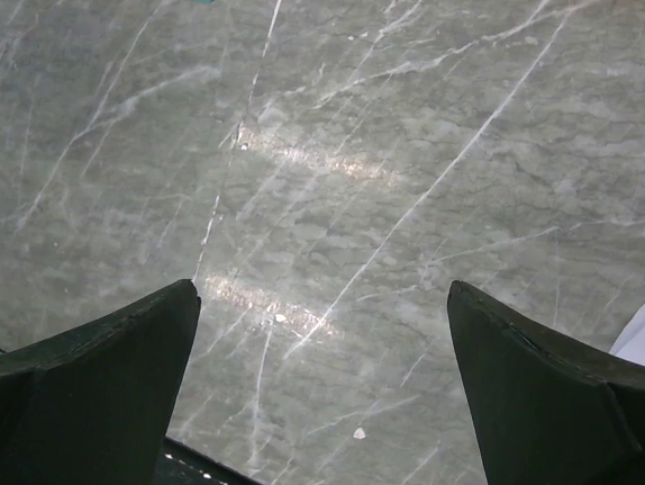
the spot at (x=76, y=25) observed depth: 416mm.
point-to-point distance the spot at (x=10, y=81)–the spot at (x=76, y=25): 91mm.
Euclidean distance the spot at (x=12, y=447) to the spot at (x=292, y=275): 284mm.
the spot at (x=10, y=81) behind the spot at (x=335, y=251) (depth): 95mm.
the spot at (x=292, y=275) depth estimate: 352mm.
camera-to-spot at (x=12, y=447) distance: 68mm.
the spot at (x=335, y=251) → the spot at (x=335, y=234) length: 13mm.
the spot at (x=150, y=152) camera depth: 391mm.
